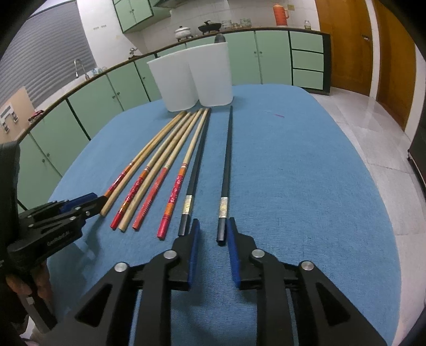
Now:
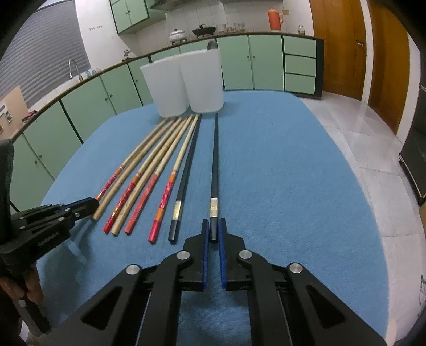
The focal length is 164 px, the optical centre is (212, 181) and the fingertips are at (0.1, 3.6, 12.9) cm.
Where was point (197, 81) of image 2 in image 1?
[206, 75]
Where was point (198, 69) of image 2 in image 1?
[206, 63]
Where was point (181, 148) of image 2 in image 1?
[191, 142]
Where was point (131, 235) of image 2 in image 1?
[139, 231]
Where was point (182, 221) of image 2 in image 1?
[193, 216]
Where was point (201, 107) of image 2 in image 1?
[210, 101]
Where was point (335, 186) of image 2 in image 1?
[345, 183]
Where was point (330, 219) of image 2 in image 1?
[339, 217]
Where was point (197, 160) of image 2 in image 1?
[207, 153]
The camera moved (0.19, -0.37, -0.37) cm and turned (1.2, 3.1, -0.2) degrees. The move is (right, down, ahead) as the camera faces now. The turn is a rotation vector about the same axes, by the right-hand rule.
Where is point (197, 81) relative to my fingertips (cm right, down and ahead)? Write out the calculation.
Same point in image 1: (206, 75)
Lens distortion: too large to triangulate
Depth ≈ 25.0 cm
Right of the camera ≈ -2.7 cm
Down from the camera ≈ -17.7 cm
From the fingertips = (right, down, depth) - fingertips = (-2.7, -17.7, 25.0) - (0.1, 3.6, 12.9) = (-2.8, -21.3, 12.1) cm
If I closed now, would that point be between the fingertips? no
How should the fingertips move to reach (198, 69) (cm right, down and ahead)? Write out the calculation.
Same point in image 1: (206, 63)
Lens distortion: too large to triangulate
Depth ≈ 23.1 cm
Right of the camera ≈ -2.5 cm
Down from the camera ≈ -19.0 cm
From the fingertips = (right, down, depth) - fingertips = (-2.5, -19.0, 23.1) - (0.1, 3.6, 12.9) = (-2.6, -22.6, 10.2) cm
If I closed now, would that point be between the fingertips? no
